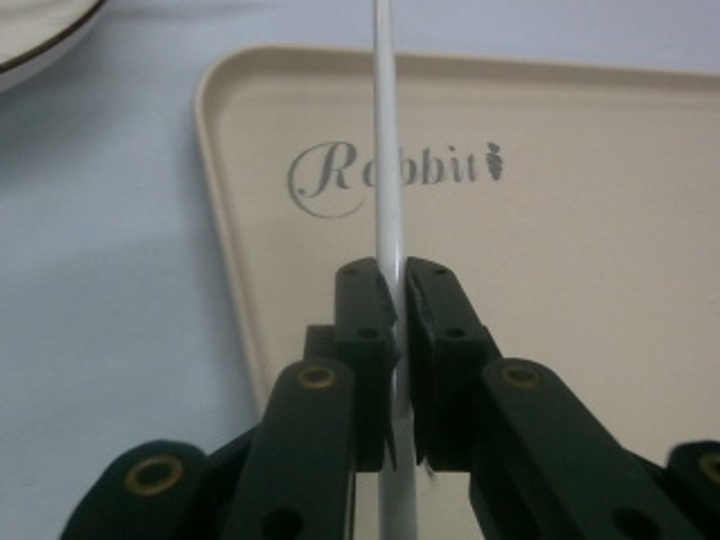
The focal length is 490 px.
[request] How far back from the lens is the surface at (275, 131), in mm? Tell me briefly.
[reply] 178 mm, roughly.
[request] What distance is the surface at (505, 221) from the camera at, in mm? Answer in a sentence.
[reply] It's 204 mm away.
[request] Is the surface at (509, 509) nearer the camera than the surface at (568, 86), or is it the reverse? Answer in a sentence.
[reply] It's the surface at (509, 509).
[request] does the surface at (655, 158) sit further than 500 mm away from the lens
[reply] No.
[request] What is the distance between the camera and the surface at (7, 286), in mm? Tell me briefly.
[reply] 128 mm, roughly.
